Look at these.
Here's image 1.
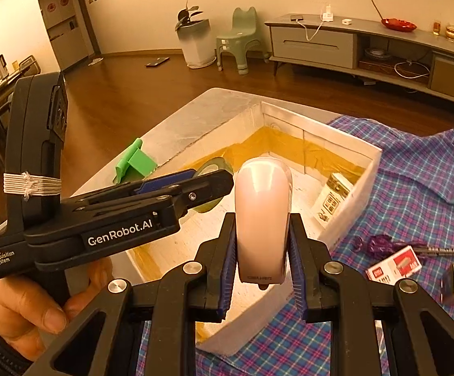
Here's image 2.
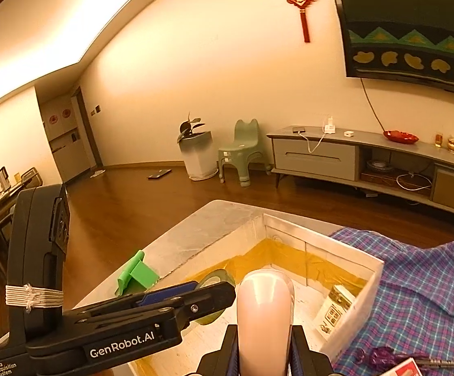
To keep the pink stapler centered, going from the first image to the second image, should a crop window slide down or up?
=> down
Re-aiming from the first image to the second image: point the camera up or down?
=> up
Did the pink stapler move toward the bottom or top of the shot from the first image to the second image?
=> bottom
